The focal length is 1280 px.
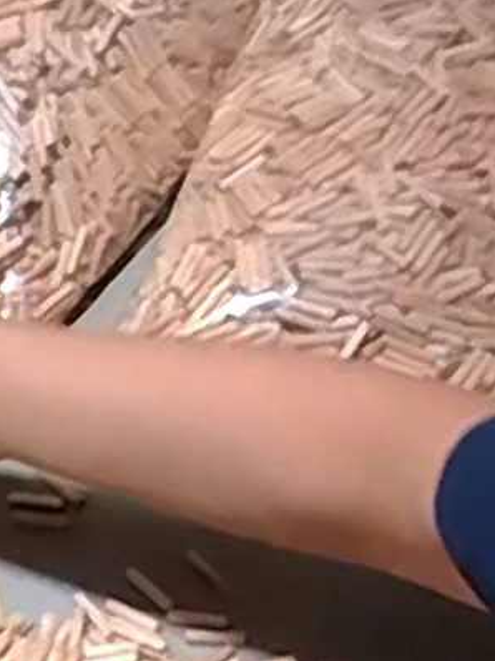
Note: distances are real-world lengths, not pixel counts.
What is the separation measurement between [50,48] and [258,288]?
7.98 inches

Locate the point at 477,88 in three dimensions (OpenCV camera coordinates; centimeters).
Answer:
(13.4, -14.1, 74.8)

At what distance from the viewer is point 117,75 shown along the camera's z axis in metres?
0.752

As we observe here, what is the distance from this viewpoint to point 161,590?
66.5cm

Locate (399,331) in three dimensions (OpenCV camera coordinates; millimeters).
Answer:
(79, 0, 673)

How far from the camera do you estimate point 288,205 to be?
0.691m

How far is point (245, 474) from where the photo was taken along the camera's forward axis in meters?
0.497

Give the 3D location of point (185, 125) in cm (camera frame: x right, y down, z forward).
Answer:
(-3.8, -12.5, 77.2)

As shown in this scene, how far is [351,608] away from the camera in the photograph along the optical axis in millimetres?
642

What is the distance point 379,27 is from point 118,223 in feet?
0.634

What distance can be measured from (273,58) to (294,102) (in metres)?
0.043

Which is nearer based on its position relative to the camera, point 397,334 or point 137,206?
point 397,334

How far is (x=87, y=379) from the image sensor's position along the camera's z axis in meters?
0.512

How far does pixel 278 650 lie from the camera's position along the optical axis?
652 millimetres

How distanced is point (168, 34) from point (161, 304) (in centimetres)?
18.6

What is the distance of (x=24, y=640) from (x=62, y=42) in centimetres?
34.2

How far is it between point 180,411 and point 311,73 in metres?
0.306

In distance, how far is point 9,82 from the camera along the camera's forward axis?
72.5cm

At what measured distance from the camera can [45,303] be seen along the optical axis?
0.720 m

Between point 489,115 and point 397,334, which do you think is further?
point 489,115
